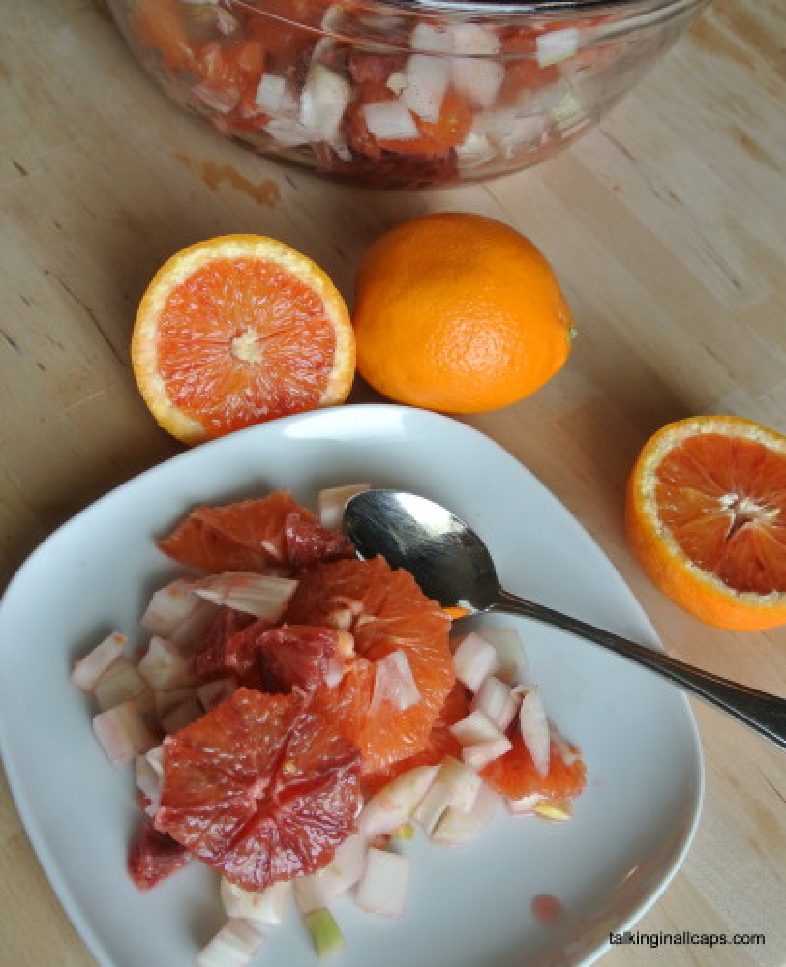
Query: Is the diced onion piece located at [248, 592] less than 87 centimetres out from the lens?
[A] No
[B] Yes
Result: B
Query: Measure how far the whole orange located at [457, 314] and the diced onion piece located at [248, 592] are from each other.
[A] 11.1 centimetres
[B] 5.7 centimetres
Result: A
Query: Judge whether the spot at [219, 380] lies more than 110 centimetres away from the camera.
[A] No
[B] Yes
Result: A
